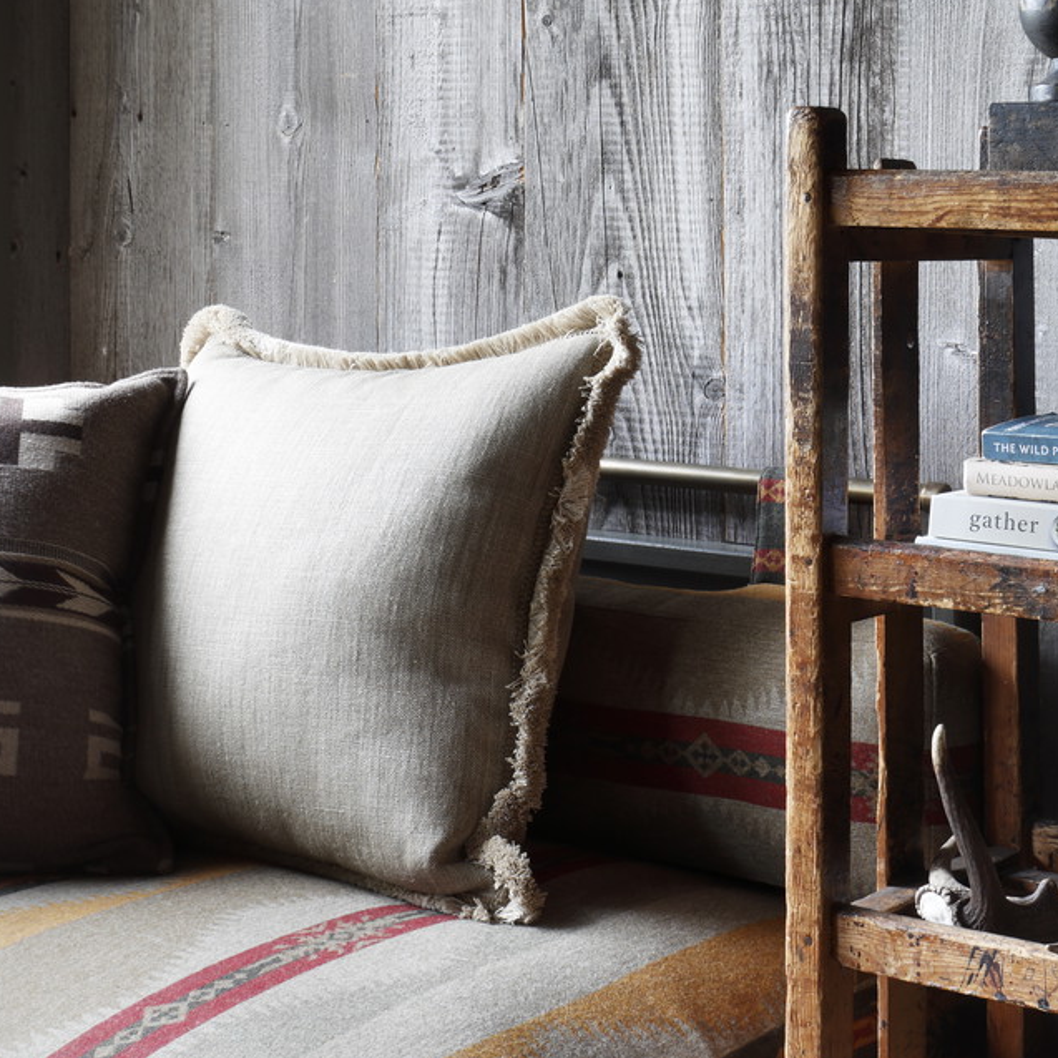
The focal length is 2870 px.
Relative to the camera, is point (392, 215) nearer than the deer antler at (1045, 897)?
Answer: No.
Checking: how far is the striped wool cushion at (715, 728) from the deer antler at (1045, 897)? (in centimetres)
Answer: 36.3 cm.
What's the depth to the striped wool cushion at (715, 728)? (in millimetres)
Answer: 2341 mm.
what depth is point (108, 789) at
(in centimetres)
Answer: 236.2 cm.
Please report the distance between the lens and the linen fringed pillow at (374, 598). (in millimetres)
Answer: 2284 mm.
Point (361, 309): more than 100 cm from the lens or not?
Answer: Yes.
